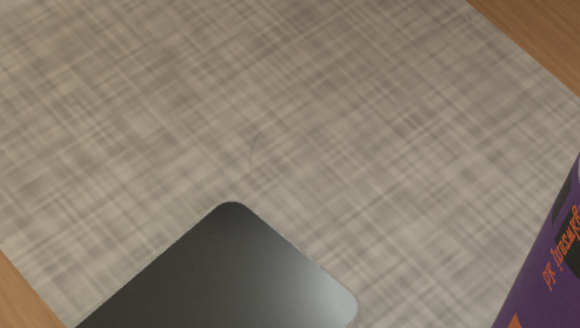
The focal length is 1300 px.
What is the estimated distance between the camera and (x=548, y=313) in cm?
40.8

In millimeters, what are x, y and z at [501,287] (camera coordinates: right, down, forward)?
(81, 47, 499)

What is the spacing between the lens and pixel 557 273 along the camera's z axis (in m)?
0.394

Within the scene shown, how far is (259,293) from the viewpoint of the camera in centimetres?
47.7

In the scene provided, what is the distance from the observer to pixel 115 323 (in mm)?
464

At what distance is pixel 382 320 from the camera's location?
485 mm

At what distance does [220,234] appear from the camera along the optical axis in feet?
1.606

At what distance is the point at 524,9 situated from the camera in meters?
0.580

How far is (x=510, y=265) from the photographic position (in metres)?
0.505

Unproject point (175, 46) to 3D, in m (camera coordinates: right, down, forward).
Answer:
(-0.048, -0.050, 0.548)

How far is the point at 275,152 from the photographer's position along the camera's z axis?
0.523 m

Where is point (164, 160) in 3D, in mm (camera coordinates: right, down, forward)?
(-50, -1, 515)
